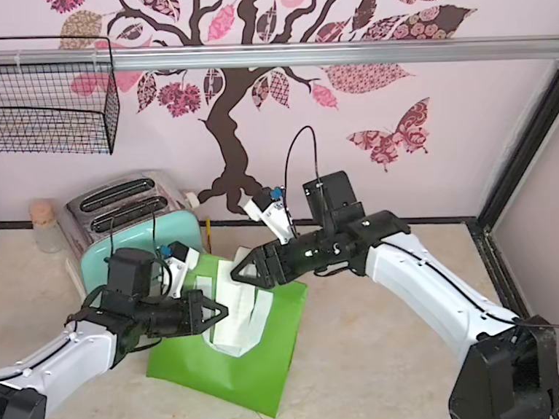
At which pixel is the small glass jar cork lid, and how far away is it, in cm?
(44, 212), 110.5 cm
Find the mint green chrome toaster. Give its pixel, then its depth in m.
(147, 210), 1.004 m
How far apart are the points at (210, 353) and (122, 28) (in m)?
0.584
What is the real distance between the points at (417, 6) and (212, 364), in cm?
70.7
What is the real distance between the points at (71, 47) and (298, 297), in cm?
59.9
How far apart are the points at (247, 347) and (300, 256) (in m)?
0.184
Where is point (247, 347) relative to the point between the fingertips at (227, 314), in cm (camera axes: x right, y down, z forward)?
3.3, 5.2, -1.3
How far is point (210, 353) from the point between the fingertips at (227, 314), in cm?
6.9
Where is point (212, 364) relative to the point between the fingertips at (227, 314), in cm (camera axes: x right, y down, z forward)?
-2.4, 8.4, 0.5
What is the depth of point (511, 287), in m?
1.177
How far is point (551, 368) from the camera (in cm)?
53.7
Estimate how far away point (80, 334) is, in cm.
63.6
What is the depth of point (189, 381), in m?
0.906
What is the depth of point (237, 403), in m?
0.898
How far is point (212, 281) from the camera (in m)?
0.870
